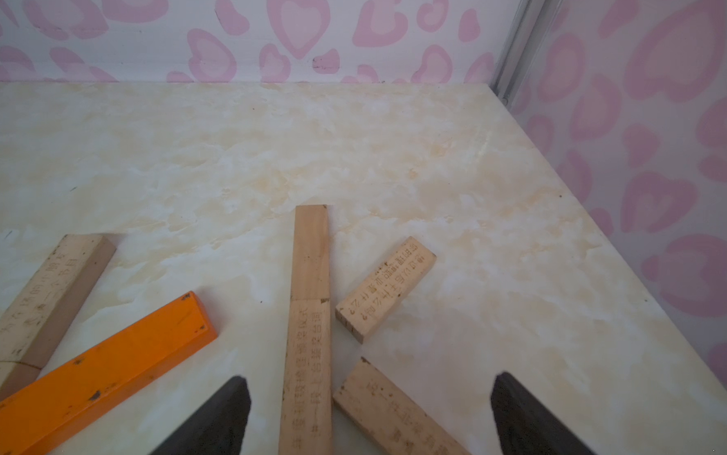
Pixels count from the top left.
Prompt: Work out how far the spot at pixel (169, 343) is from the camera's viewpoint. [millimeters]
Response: 149 mm

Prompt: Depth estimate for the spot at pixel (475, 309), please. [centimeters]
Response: 18.8 cm

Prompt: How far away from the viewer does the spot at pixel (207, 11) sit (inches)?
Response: 12.8 in

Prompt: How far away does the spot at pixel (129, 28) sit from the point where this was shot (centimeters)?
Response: 32.7 cm

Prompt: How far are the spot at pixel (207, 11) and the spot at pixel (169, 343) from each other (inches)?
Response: 13.8 in

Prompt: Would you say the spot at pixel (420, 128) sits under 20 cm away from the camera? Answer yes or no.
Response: No

